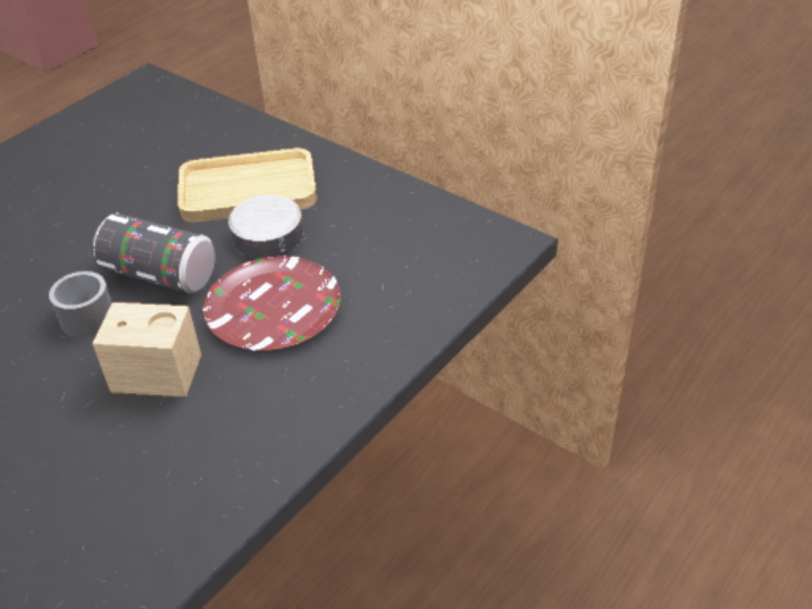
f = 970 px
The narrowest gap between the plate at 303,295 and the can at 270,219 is 0.006 metres.
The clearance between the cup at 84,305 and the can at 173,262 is 0.029 metres.
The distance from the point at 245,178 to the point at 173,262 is 0.227 metres.
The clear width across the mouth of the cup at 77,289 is 0.049 metres.
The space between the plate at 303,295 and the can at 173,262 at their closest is 0.014 metres.
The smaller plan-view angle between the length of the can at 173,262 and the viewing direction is 65 degrees.
